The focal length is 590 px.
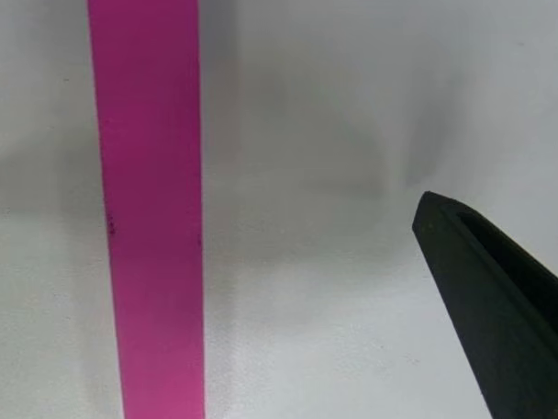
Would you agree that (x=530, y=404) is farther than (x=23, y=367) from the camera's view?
No

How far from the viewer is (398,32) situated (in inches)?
4.95

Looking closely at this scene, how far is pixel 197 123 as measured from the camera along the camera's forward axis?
0.11 meters

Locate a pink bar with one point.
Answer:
[152, 187]

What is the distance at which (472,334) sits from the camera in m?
0.11

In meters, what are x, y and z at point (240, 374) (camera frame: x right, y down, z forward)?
(-0.010, 0.042, 0.151)

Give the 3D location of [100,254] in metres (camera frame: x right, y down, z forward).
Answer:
(-0.041, 0.010, 0.131)

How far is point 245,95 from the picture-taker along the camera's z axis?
124mm

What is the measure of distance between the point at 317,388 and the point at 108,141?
8.7cm

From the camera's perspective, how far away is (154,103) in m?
0.11

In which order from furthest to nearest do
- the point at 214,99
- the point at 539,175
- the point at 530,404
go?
the point at 539,175 → the point at 214,99 → the point at 530,404

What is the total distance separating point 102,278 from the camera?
0.13 metres

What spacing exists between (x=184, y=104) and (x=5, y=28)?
38 mm

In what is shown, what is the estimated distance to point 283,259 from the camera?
141 mm

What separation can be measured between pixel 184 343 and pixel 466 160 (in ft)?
0.24

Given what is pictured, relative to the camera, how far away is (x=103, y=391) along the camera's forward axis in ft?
0.48

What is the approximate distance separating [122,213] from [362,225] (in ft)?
0.18

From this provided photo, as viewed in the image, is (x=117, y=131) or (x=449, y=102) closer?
(x=117, y=131)
